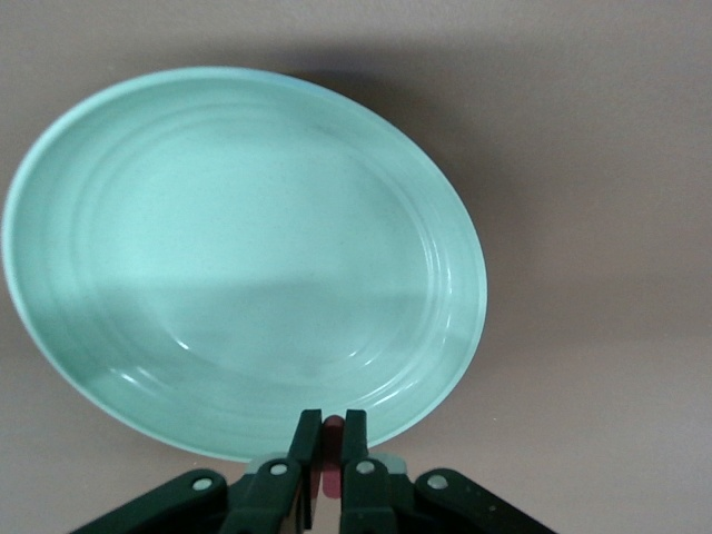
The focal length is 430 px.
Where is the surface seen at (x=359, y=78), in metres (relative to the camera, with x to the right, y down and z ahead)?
(0.000, -0.072, 0.160)

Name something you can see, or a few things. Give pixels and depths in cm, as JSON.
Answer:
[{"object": "green plate", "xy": [132, 224], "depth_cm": 18.5}]

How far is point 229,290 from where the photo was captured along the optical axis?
0.668 ft

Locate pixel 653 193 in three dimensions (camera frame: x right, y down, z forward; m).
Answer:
(0.127, -0.034, 0.184)

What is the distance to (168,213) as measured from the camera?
0.18m

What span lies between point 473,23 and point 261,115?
3.24 inches

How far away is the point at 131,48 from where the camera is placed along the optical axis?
0.507 feet

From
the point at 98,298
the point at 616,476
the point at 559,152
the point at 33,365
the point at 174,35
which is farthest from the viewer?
the point at 616,476

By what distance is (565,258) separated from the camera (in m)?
0.20

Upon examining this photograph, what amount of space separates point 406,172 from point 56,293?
0.16m

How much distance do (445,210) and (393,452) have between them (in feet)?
0.57

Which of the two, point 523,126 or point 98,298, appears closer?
point 523,126

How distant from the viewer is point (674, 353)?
0.23 meters

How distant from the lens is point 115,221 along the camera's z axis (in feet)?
0.60

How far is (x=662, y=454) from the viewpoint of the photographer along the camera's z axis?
0.909 feet

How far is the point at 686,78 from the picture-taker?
0.528 feet

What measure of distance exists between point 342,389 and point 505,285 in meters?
0.10

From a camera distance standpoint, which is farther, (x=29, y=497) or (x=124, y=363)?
(x=29, y=497)
